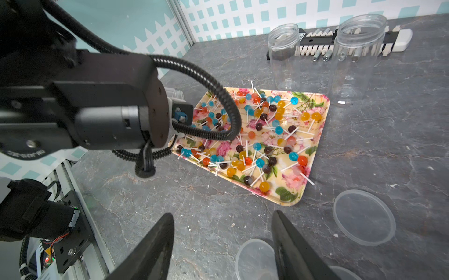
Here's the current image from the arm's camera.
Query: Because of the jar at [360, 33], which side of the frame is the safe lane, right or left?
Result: left
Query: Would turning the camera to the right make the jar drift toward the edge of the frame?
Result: no
